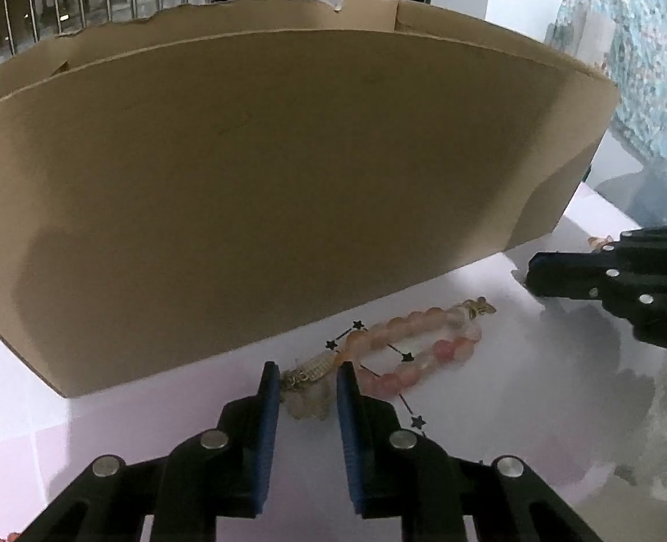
**Depth estimate for the cardboard box seen at (249, 196), please. Tell me briefly.**
Somewhere near 8.4 cm.

**i need the depth for the spot at (498, 429)
Answer in a sentence.**
The depth is 11.8 cm.

